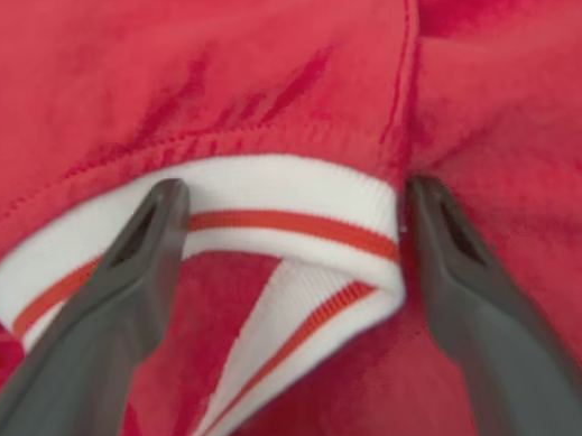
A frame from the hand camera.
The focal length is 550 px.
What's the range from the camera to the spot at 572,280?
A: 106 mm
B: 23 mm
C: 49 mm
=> A
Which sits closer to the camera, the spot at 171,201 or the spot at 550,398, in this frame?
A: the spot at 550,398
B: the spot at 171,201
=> A
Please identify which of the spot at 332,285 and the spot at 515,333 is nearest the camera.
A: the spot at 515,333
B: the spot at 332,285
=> A
